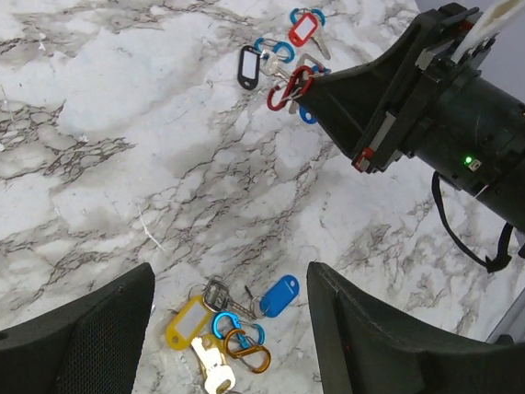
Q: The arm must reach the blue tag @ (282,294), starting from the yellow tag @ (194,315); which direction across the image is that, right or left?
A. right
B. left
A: A
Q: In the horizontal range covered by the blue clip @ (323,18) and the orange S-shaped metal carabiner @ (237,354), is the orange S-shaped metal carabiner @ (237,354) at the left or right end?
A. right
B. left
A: B
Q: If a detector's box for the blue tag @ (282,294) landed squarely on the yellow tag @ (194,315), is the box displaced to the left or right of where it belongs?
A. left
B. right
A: A
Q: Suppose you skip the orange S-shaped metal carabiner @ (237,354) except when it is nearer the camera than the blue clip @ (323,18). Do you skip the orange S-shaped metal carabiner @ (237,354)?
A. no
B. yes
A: A
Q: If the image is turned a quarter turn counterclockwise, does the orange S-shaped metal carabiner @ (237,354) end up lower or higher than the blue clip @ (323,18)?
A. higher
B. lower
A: B
